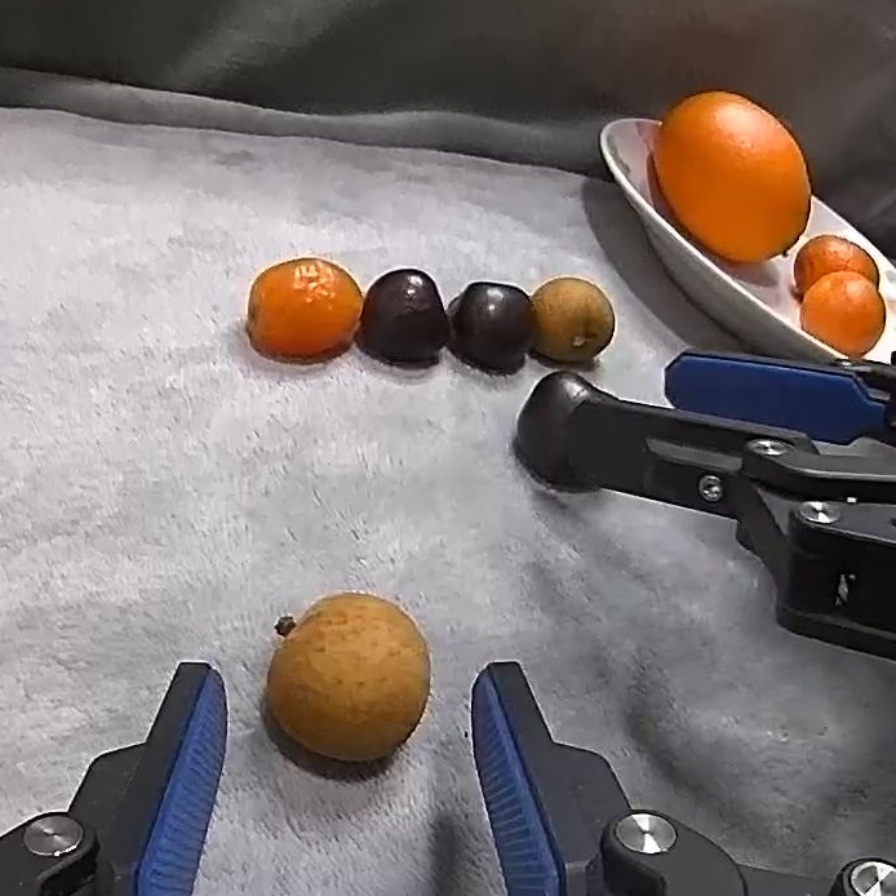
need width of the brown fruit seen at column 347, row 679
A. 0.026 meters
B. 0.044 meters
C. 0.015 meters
A.
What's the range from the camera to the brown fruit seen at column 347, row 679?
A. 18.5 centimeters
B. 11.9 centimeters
B.
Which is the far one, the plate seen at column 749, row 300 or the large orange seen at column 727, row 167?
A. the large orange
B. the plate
A.
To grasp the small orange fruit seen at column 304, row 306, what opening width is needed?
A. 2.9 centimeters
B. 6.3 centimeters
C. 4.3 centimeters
A.
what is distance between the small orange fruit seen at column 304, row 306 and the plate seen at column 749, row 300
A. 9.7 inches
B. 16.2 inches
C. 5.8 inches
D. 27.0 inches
C.
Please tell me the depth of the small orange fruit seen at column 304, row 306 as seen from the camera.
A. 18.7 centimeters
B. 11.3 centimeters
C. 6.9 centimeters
A.
